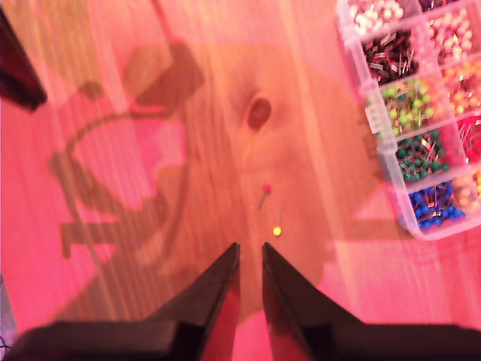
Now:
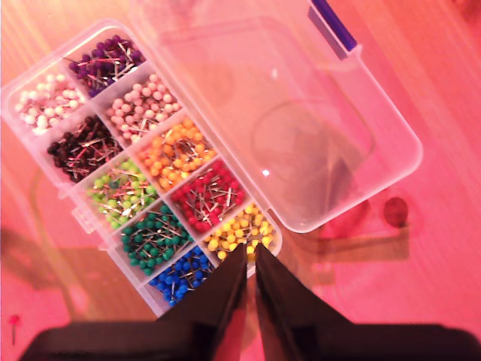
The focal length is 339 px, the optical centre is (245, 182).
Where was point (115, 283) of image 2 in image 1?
[356, 186]
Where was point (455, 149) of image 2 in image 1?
out of view
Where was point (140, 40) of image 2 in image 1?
out of view
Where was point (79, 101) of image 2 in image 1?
[394, 13]
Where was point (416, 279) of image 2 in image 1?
out of view
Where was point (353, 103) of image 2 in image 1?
out of view
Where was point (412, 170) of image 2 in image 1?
out of view
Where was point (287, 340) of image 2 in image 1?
on the gripper
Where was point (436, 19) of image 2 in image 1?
out of view
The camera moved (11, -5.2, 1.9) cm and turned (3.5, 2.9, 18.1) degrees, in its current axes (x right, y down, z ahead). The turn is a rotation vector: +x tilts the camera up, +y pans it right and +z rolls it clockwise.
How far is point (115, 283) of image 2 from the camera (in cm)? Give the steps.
Same point in image 1: (356, 186)
Lens distortion: small
With the camera's turn undone = (356, 186) rotated by (-3.5, -2.9, -18.1) degrees = (337, 175)
Disparity in x = 337 - 115 = 222 px
Pixels from centre = 337 - 245 = 92 px
Depth = (focal length × move right - pixels from centre × move ahead) / disparity = (339 × 11 - 92 × 1.9) / 222 = (3729 - 174.8) / 222 = 3554.2 / 222 = 16.0 cm
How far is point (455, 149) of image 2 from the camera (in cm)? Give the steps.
Same point in image 1: out of view, so can't triangulate
Estimated depth ≈ 17.4 cm
